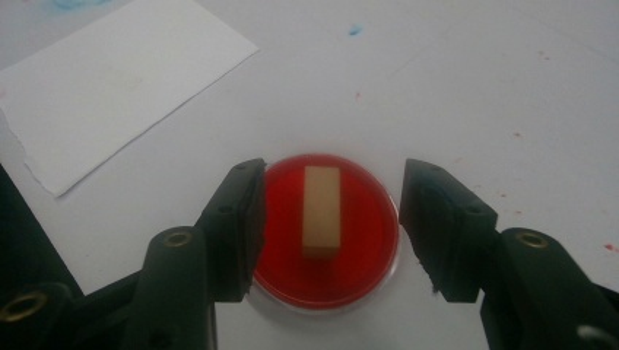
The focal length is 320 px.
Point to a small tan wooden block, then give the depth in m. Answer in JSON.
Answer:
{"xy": [321, 212], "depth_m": 0.128}

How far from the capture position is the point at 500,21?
9.61 inches

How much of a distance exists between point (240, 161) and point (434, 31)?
0.174m

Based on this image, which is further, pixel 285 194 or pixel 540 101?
pixel 540 101

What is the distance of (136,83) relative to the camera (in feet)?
0.666

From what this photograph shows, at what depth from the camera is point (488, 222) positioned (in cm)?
7.2

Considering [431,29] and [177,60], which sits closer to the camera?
[177,60]

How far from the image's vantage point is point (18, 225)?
0.159 meters

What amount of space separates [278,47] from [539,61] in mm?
187

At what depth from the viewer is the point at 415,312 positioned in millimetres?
147

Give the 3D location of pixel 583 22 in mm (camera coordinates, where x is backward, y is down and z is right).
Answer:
(-247, -119, 215)

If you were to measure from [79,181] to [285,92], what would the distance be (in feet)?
0.417

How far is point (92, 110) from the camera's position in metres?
0.192

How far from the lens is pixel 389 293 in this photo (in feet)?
0.494

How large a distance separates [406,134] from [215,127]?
11.5cm

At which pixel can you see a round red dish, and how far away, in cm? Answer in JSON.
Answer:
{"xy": [365, 226], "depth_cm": 15.1}

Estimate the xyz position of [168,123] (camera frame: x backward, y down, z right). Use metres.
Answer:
(-0.190, -0.031, -0.084)

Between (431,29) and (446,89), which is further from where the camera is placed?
(431,29)

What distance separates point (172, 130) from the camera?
0.615 feet
